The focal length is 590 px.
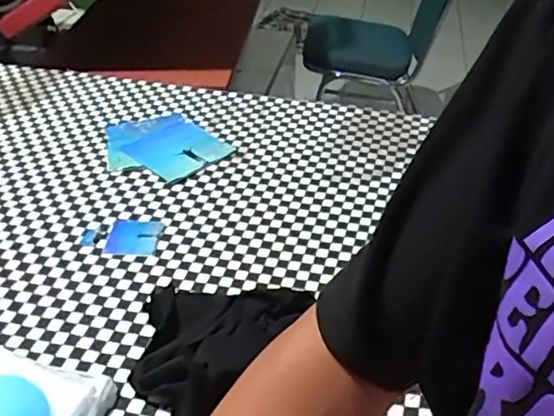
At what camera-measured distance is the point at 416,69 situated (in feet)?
7.799

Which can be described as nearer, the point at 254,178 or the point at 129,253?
the point at 129,253

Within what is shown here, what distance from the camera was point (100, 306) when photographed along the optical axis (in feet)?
2.070

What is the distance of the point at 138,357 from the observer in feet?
1.881

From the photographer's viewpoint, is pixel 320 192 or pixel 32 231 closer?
pixel 32 231

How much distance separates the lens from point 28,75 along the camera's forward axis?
1.053 metres

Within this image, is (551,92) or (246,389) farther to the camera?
(246,389)

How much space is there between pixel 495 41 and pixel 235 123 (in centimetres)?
70.0

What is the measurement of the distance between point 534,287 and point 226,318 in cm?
39.5

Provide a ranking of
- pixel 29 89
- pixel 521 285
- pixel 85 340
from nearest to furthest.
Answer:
pixel 521 285 → pixel 85 340 → pixel 29 89

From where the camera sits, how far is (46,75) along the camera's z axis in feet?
3.455

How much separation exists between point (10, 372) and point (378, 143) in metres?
0.600

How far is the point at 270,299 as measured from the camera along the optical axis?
0.600m

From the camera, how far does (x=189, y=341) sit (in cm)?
55.1

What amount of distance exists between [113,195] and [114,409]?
0.336 meters

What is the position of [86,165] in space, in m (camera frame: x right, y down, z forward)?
(-0.273, -0.061, 0.850)

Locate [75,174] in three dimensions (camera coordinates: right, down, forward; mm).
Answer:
(-282, -46, 831)

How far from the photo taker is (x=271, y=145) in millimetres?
889

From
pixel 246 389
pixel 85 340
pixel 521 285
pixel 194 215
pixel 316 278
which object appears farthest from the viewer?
pixel 194 215

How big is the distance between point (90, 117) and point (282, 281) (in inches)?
18.89

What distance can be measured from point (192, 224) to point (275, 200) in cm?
11.6

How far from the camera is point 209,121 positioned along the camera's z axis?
0.957m

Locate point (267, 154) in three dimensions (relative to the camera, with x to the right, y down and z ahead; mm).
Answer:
(-14, -79, 872)
